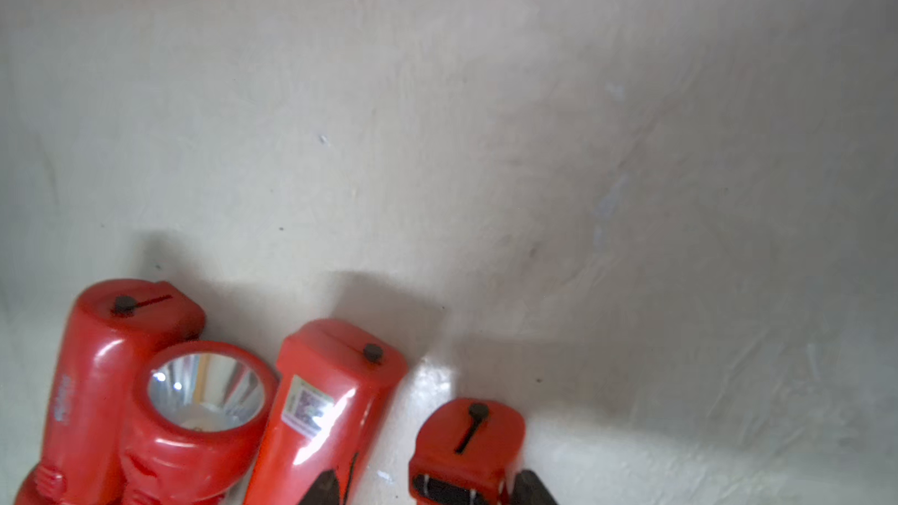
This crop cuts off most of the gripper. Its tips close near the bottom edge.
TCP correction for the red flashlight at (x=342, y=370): 1.0 inches left, 0.7 inches up.
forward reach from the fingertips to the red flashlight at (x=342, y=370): 1.0 inches.
